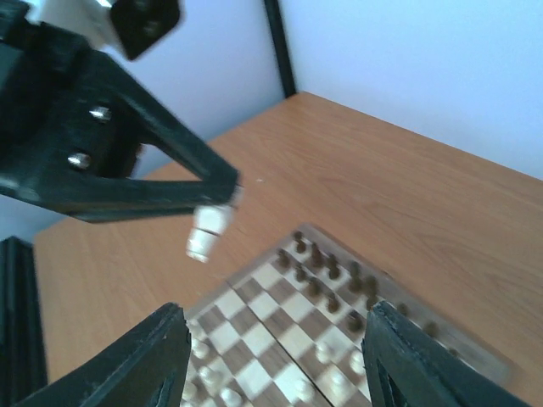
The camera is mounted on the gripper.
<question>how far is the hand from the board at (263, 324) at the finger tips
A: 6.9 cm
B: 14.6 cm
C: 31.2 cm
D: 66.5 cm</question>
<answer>C</answer>
